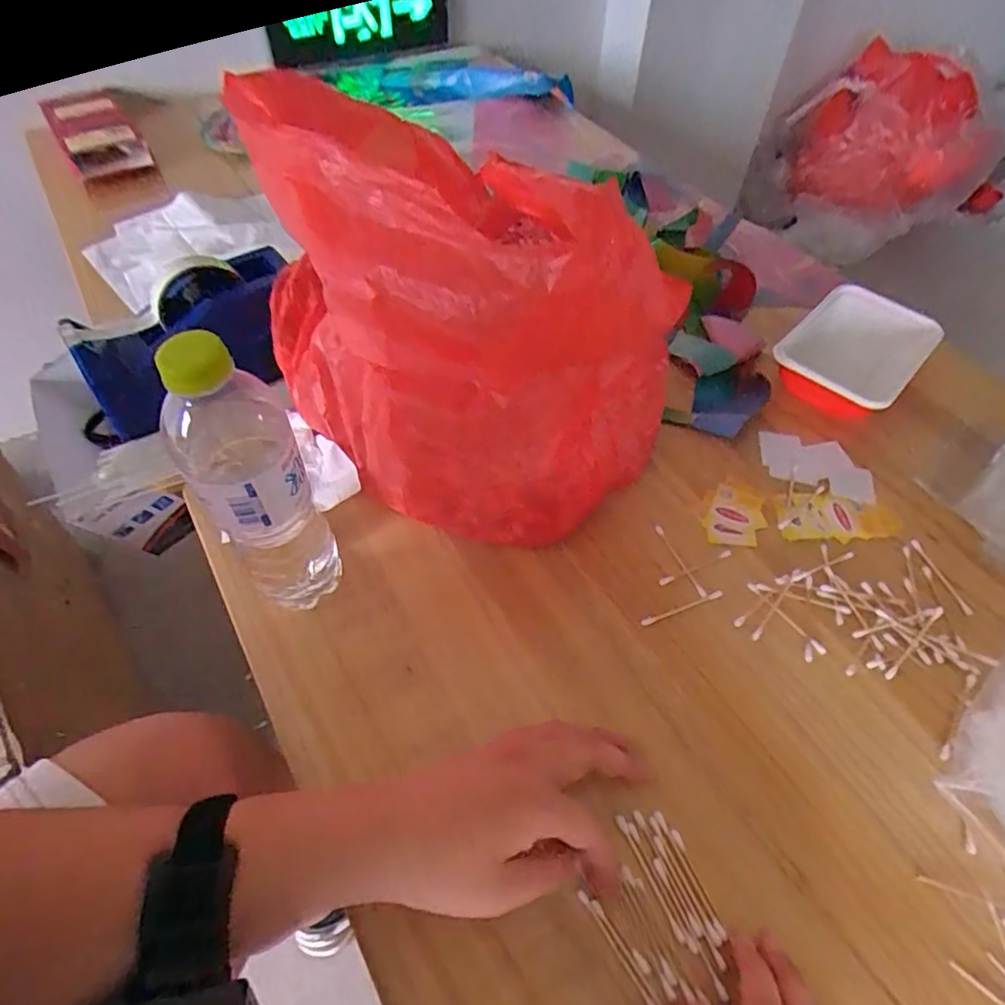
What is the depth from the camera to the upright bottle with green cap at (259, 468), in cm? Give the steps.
Edges: (178, 332), (316, 606)
Physical size across the line of sight ≈ 19.5 cm
Apparent size = √((316 − 178)² + (606 − 332)²) = 307 px
Focal length ≈ 600 px
Depth = focal length × physical size ÷ apparent size = 600 × 19.5 ÷ 307 = 38.1 cm
